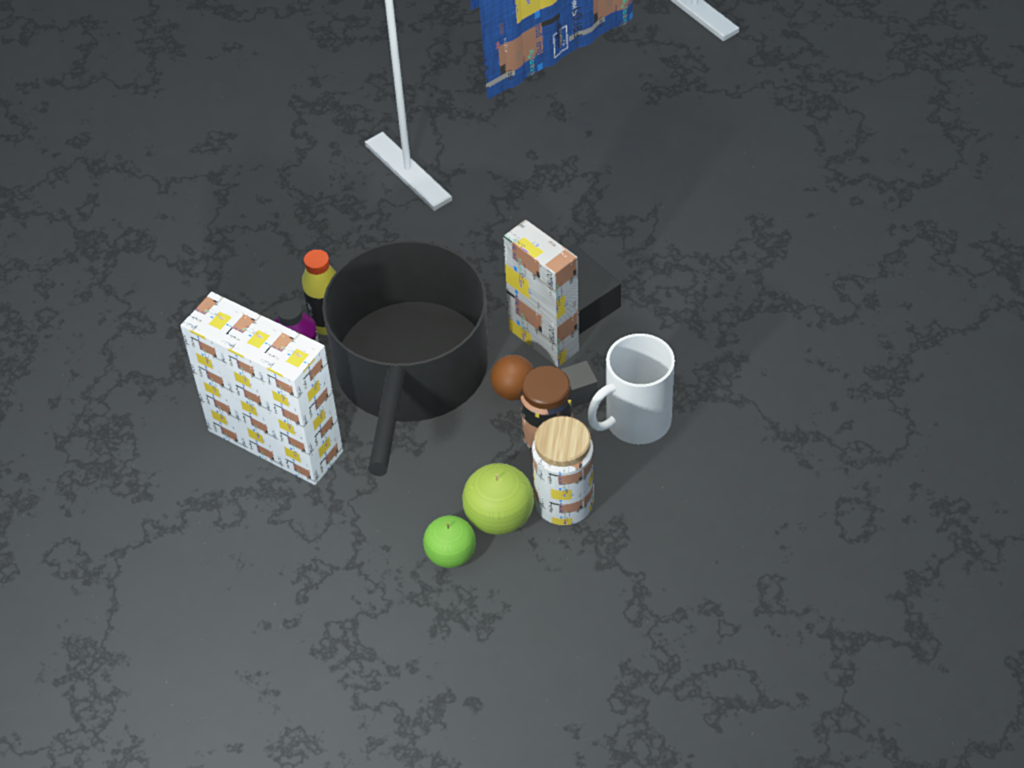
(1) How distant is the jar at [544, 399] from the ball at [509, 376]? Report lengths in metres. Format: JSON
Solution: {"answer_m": 0.11}
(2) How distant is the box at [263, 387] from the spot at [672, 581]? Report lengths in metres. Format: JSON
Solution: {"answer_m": 0.52}
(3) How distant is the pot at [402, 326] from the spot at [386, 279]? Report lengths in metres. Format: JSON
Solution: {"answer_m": 0.06}
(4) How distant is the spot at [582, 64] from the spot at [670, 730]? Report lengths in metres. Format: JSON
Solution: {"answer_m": 1.06}
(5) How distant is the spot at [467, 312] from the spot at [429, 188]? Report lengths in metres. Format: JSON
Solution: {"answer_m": 0.23}
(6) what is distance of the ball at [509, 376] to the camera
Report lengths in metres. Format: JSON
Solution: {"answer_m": 2.37}
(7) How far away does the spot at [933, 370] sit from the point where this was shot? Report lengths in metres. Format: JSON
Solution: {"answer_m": 2.42}
